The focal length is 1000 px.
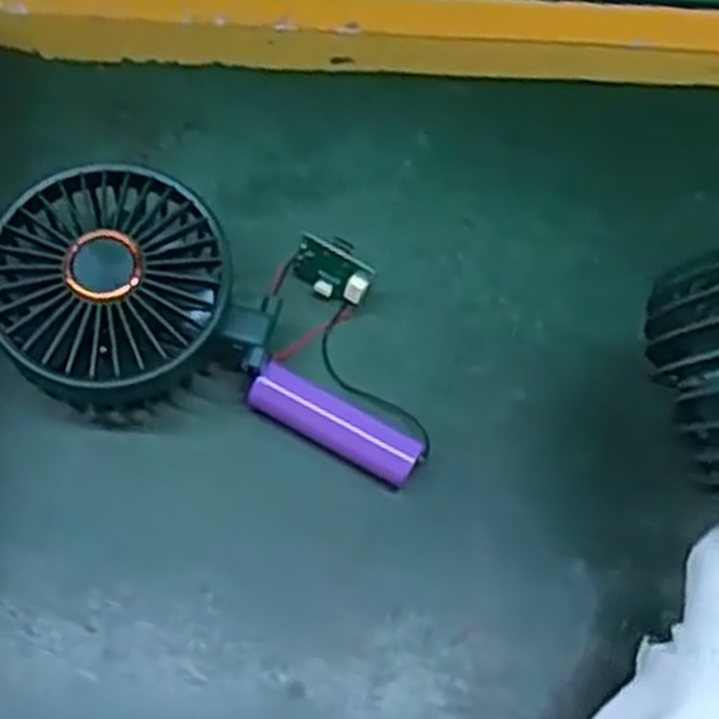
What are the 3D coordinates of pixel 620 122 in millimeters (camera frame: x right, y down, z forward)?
(108, -97, 446)

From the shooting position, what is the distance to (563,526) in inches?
14.86

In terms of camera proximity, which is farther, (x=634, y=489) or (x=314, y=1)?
(x=314, y=1)

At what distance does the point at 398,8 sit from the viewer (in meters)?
0.469

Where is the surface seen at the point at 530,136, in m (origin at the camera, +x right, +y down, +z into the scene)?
(0.070, -0.091, 0.441)

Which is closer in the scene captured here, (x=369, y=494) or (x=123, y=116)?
(x=369, y=494)

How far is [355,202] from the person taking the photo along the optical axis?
0.419 meters

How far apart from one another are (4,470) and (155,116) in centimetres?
16.5

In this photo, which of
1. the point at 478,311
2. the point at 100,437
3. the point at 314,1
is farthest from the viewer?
the point at 314,1

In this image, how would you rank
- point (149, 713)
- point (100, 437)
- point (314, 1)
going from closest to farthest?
1. point (149, 713)
2. point (100, 437)
3. point (314, 1)

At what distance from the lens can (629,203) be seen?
43.2cm

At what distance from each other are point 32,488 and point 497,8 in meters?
0.292

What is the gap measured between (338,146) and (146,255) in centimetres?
11.3

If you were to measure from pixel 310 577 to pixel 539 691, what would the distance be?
0.089 meters

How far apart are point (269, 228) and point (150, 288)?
7.7 centimetres

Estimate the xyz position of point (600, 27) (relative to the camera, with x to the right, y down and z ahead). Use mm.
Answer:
(103, -142, 467)

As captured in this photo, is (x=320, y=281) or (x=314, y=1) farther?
(x=314, y=1)

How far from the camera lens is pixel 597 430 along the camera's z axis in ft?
1.296

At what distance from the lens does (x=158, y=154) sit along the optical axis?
421 millimetres

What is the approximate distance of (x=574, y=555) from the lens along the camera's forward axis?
1.221 ft

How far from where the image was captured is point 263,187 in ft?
1.381

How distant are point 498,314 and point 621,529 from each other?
0.096 meters

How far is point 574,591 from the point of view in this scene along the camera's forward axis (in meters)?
0.366
